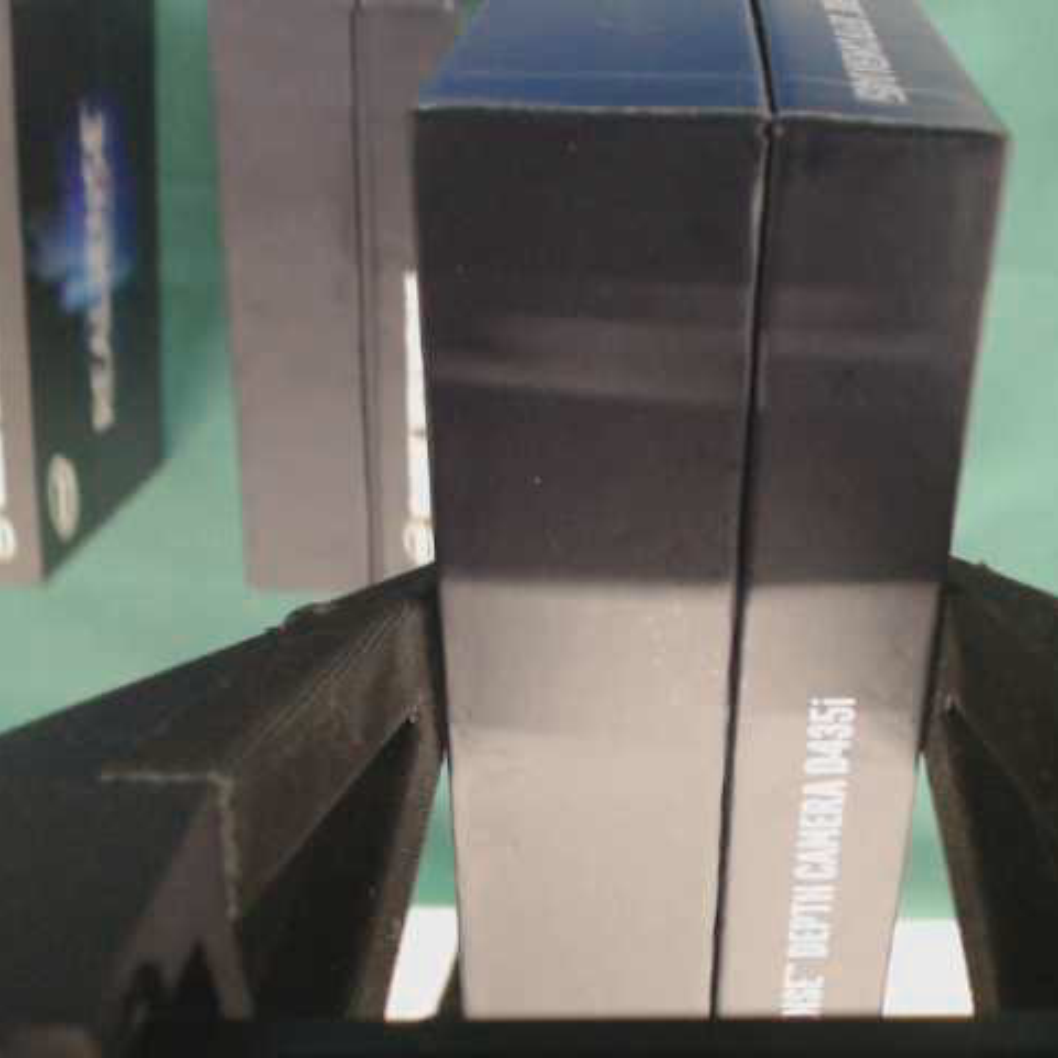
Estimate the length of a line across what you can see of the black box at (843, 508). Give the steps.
Actual size ≈ 2.0 cm
Endpoints: (747, 505), (950, 513)
Apparent size = sqrt((950 - 747)^2 + (513 - 505)^2) = 203 px
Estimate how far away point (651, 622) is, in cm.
14.4
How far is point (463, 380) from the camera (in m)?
0.13
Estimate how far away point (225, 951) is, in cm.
10.0
